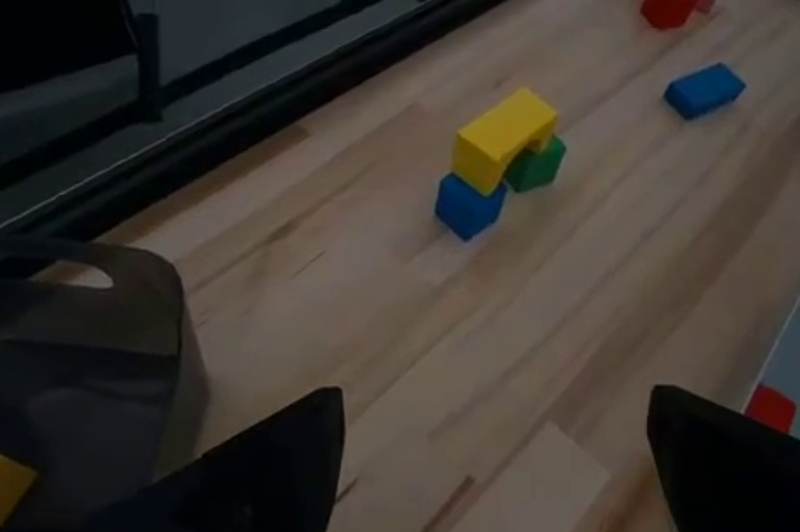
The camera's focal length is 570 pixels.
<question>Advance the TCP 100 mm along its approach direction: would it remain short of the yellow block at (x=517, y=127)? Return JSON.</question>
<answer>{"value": true}</answer>
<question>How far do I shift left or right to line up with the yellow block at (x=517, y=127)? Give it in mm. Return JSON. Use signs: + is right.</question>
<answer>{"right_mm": 27}</answer>
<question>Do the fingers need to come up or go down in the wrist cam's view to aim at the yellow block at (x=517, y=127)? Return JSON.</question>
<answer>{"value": "up"}</answer>
